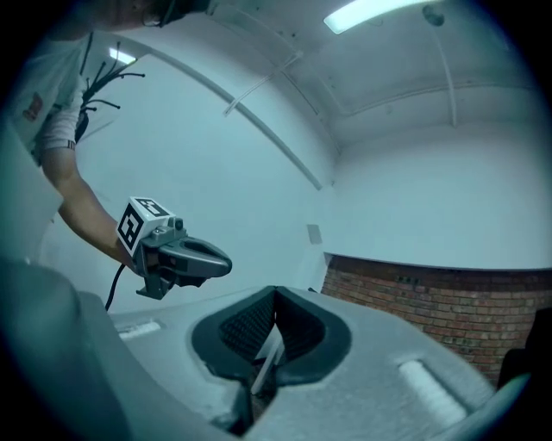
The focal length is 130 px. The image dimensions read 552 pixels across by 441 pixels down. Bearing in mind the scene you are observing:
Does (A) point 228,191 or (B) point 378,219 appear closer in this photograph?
(A) point 228,191

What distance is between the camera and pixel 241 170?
3.275 feet

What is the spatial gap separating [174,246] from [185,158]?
0.88 m

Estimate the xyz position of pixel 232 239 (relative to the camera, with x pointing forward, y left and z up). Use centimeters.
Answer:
(94.0, 33.2, -14.9)

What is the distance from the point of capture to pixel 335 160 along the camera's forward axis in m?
1.86

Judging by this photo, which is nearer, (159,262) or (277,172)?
(159,262)

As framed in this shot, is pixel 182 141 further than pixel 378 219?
No

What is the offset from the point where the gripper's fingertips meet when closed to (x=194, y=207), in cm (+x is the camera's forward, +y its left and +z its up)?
(67.3, 53.9, 13.8)

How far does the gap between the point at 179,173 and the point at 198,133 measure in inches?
13.45

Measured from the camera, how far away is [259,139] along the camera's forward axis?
3.606ft

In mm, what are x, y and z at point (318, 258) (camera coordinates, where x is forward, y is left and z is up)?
(1358, -456, -425)

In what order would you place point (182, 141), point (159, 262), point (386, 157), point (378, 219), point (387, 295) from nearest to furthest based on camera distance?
point (159, 262), point (182, 141), point (387, 295), point (378, 219), point (386, 157)

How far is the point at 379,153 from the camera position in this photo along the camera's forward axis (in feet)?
4.64

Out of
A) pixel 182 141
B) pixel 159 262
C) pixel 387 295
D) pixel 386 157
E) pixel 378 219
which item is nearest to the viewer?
pixel 159 262

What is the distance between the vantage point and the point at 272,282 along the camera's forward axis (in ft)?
3.81

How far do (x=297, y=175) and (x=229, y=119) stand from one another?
86.9 centimetres

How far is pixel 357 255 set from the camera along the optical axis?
3.754 feet

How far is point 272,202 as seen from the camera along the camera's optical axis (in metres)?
1.18

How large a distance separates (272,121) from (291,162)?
1.513 ft

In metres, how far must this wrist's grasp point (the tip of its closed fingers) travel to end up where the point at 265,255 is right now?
1.05

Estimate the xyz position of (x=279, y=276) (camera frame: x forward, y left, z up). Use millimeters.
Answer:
(1212, -20, -547)

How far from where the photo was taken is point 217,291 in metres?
0.85

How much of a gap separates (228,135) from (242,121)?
22.9 cm

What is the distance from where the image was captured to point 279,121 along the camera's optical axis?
46.72 inches

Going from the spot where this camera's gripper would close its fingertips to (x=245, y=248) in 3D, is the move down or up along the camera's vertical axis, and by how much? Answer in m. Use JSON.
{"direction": "down", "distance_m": 0.174}

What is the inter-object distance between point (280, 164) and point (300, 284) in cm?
128.8

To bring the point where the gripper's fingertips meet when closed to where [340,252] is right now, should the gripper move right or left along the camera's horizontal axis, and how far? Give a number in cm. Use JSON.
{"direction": "right", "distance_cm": 67.3}
